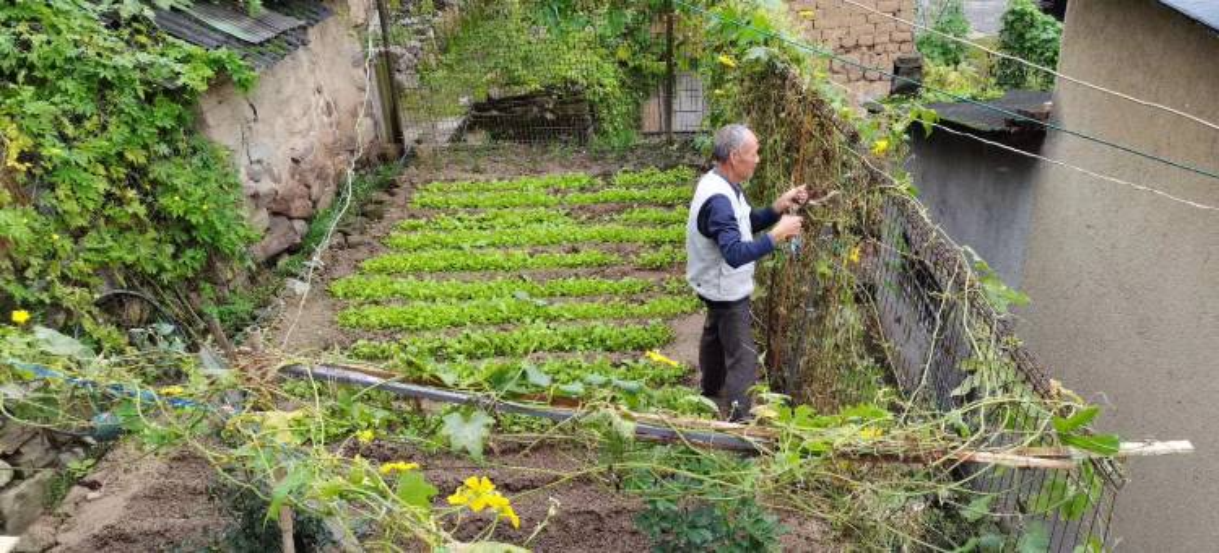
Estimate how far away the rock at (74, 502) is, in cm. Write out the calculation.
Edges: (56, 513), (89, 488)
True size ≈ 18.3 cm
Apparent size = sqrt((89 - 56)^2 + (513 - 488)^2) = 41 px
Focal length ≈ 810 px
Distance from the camera = focal length * true size / apparent size = 810 * 18.3 / 41 = 361.5 cm
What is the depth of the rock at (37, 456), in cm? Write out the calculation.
Edges: (16, 468), (54, 439)
True size ≈ 21.9 cm
Apparent size = sqrt((54 - 16)^2 + (468 - 439)^2) = 48 px
Distance from the camera = focal length * true size / apparent size = 810 * 21.9 / 48 = 369.6 cm
